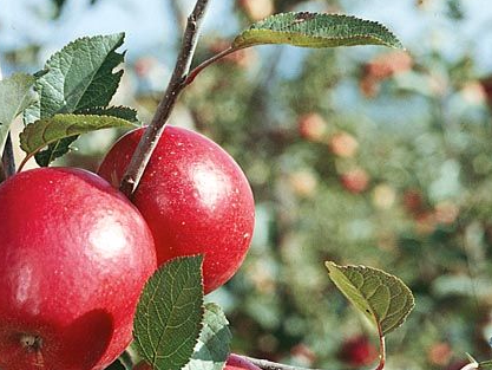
Measure the ripe red apple at <54, 276> to the green leaf at <316, 31>, straight line. Give it in cm. 12.4 cm
Measure the surface at <146, 182> to the apple leaf with serrated edge at <171, 315>, straight line. Give it in cm. 6.8 cm
Measure the surface at <15, 303> to the surface at <21, 339>, straight line. Give it in cm. 1.9 cm
How far away from the viewer does the green leaf at <316, 31> sit? Give it in cm. 60.8 cm
Give me the range from the camera to the apple leaf with serrated edge at <171, 315>. Give it in cm. 61.0 cm
What's the distance from my viewpoint to the ripe red apple at <54, 276>? Give it in cm. 60.9 cm
